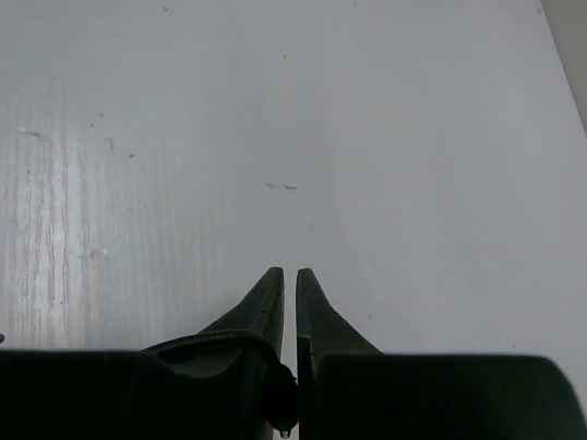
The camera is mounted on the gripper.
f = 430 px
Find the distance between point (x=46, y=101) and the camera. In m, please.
0.166 m
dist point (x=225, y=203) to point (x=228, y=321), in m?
0.100 m
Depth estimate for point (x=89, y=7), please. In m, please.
0.186 m
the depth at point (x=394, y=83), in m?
0.269 m
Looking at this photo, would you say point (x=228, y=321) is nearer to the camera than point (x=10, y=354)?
no
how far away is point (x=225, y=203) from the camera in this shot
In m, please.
0.189 m
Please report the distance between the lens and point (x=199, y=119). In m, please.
0.195 m
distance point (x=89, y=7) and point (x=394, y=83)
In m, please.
0.173 m
